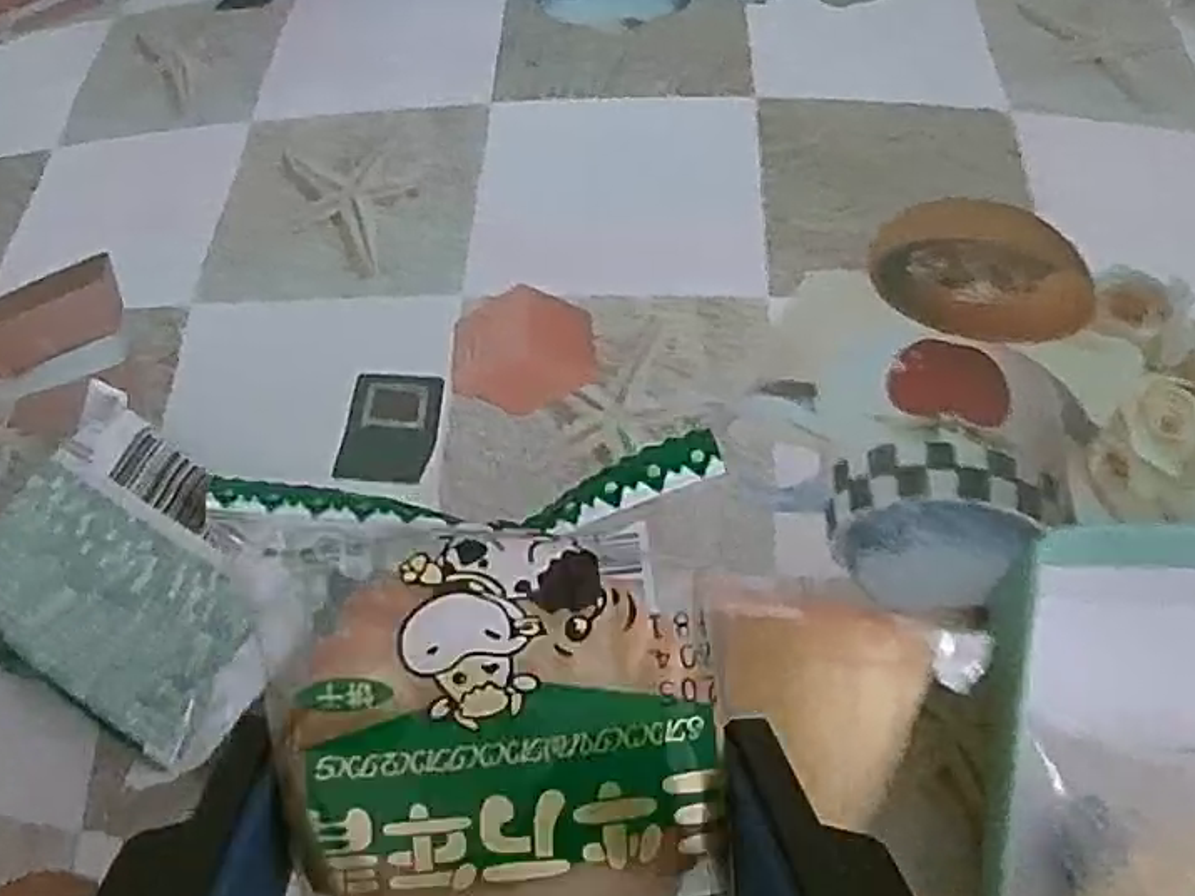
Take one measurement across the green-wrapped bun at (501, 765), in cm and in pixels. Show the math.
Real size ≈ 4.7 cm
Edge pixels: (277, 776), (723, 755)
Size in the image = √((723 − 277)² + (776 − 755)²) = 446 px
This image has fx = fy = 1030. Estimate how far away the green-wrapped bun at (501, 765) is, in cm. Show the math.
Depth = focal length × real size / size in the image = 1030 × 4.7 / 446 = 10.9 cm
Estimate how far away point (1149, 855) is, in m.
0.14
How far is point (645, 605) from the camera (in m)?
0.11
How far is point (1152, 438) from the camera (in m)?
0.18
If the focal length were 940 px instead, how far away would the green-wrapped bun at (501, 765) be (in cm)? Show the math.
Depth = focal length × real size / size in the image = 940 × 4.7 / 446 = 9.9 cm
